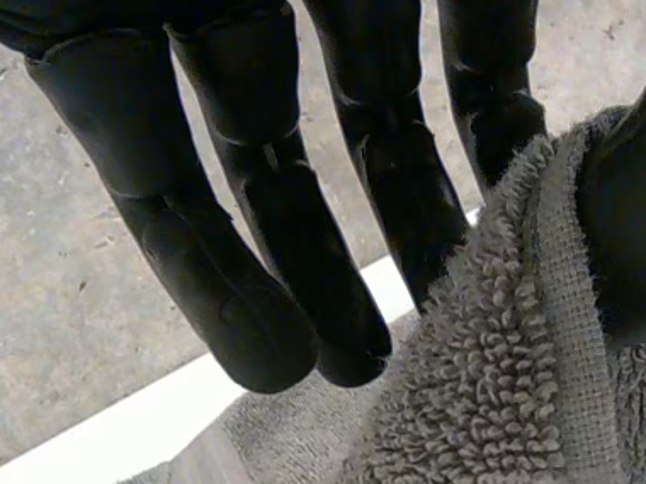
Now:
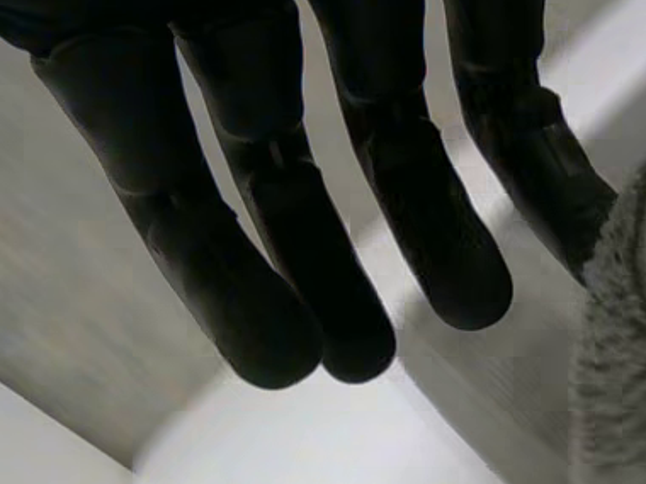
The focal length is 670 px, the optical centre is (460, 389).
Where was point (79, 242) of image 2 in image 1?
out of view
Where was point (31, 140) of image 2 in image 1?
out of view
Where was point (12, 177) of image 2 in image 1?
out of view
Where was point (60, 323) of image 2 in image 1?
out of view
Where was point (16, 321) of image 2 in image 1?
out of view
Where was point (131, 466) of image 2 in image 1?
out of view
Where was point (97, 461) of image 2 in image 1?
out of view
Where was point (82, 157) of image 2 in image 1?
out of view
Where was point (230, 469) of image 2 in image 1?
out of view
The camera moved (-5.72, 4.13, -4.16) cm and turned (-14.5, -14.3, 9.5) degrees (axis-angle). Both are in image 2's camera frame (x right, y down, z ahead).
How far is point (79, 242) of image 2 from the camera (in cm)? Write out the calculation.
In image 1: out of view, so can't triangulate
Depth ≈ 58.7 cm
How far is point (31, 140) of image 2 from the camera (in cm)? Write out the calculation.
In image 1: out of view, so can't triangulate
Depth ≈ 54.8 cm
